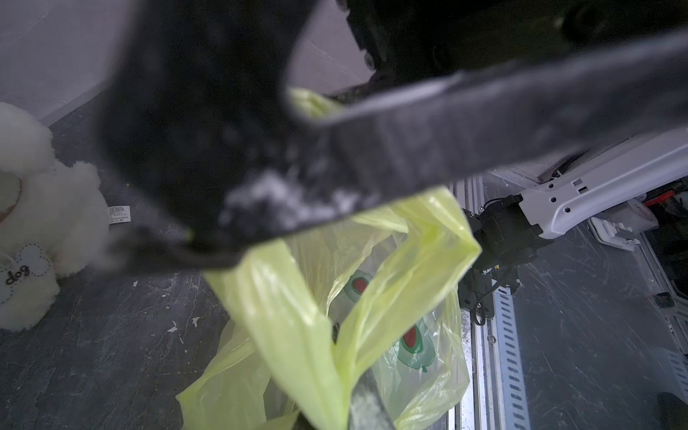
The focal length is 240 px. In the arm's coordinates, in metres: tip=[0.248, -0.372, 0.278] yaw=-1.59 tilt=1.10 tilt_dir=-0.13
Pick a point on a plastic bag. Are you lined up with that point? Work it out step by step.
Plastic bag: at (314, 369)
Going straight down, the gripper lands at: (296, 374)
Error right in the picture ≈ -0.016 m, after correcting for the viewing angle (in raw pixels, the point is right of the landing spot)
Error up in the picture ≈ -0.011 m, after correcting for the viewing angle (in raw pixels, the point is above the landing spot)
Picture right, in the arm's axes = (cos(yaw), sin(yaw)) = (cos(-1.59), sin(-1.59)) = (-0.019, -1.000)
Picture up, in the arm's axes = (-sin(yaw), cos(yaw)) = (1.000, -0.019)
Move = error right · picture right + error up · picture up = -0.016 · (-0.019, -1.000) + (-0.011) · (1.000, -0.019) = (-0.011, 0.016) m
Goal = tip + move = (0.248, -0.372) + (-0.011, 0.016) = (0.237, -0.356) m
Distance to move = √((-0.011)² + 0.016²) = 0.019 m
Lined up (within 0.02 m)? 0.019 < 0.02, so yes
